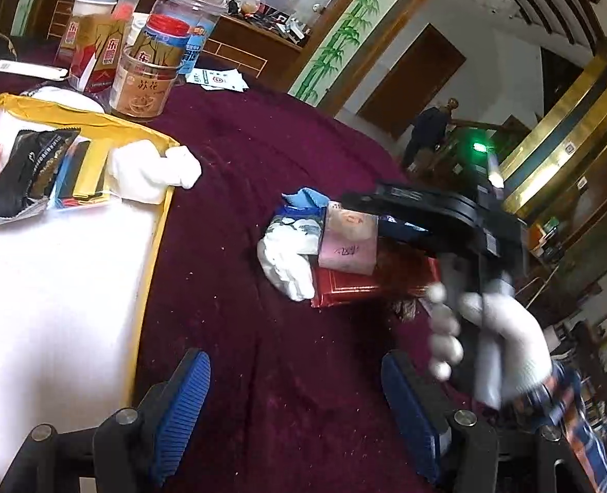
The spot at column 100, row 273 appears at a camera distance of 19 cm.
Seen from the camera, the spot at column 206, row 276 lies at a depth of 25 cm.
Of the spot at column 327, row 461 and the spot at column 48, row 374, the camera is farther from the spot at column 327, row 461.
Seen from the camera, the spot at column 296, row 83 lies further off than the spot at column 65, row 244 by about 116 cm.
